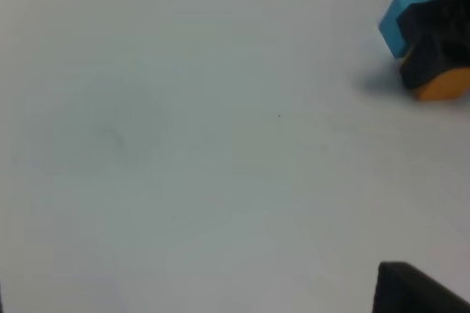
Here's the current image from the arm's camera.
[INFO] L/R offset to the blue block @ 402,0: right 19 cm
